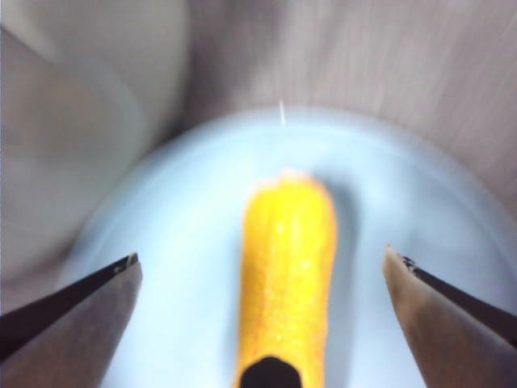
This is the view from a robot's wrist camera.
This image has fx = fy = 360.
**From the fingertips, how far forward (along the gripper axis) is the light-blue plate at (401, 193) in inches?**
about 1.6 inches

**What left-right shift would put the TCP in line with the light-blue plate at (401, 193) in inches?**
2.5 inches to the right

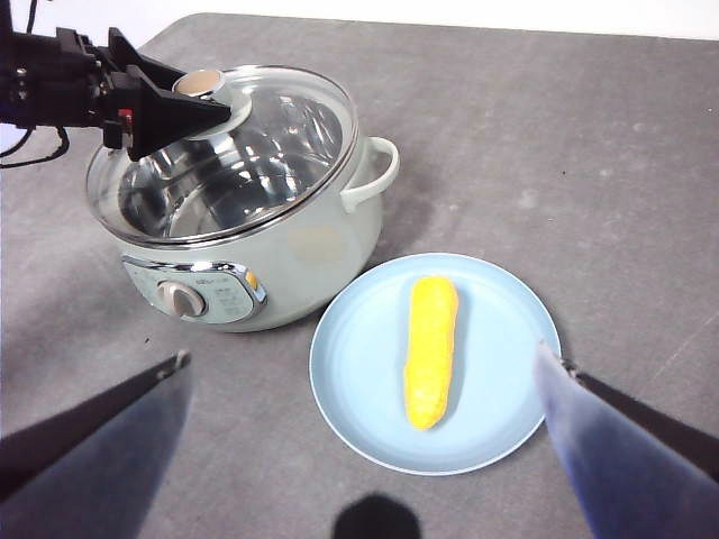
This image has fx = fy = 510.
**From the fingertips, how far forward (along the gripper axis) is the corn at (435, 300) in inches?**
about 10.2 inches

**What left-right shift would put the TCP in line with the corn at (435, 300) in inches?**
2.2 inches to the right

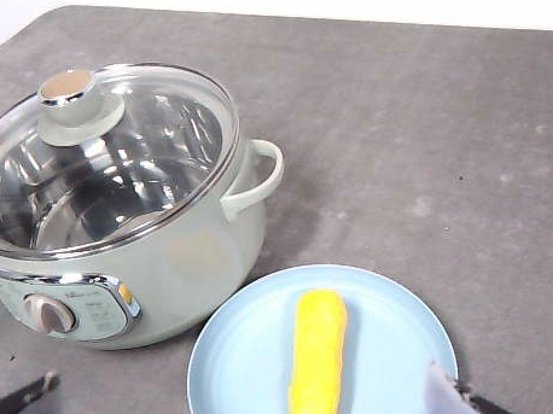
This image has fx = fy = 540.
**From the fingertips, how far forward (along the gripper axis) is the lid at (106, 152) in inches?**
about 16.4 inches

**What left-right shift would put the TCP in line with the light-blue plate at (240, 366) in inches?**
0.2 inches to the left

